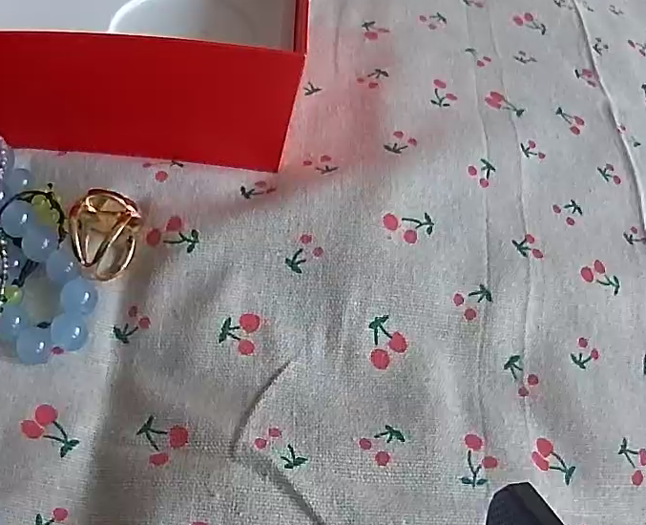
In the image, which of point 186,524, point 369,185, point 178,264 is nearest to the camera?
point 186,524

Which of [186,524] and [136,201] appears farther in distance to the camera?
[136,201]

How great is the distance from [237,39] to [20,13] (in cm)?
8.3

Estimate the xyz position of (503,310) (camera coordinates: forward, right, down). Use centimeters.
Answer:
(19.5, 6.2, 1.5)

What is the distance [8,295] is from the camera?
0.526 feet

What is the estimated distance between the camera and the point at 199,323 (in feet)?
0.579

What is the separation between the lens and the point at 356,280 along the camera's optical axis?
7.49 inches

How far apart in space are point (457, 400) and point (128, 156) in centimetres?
14.1

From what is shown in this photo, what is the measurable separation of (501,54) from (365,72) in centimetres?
7.5

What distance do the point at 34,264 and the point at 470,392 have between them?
5.72 inches

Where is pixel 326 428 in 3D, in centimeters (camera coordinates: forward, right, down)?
(16.3, 0.2, 4.7)

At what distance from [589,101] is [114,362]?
0.794 feet

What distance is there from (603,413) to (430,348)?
0.068m

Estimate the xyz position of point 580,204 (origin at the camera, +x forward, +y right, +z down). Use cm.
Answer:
(22.6, 10.7, -2.5)

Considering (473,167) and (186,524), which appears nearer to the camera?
(186,524)

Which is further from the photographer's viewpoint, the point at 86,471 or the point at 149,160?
the point at 149,160

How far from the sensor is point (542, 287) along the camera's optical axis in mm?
202

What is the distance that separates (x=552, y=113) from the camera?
0.822 ft

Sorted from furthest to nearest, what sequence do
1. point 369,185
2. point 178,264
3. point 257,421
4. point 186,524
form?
1. point 369,185
2. point 178,264
3. point 257,421
4. point 186,524

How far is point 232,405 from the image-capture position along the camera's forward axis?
6.44 inches

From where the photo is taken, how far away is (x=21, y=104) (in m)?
0.176

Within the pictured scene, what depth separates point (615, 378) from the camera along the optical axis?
193mm

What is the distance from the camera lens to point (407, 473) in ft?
0.516
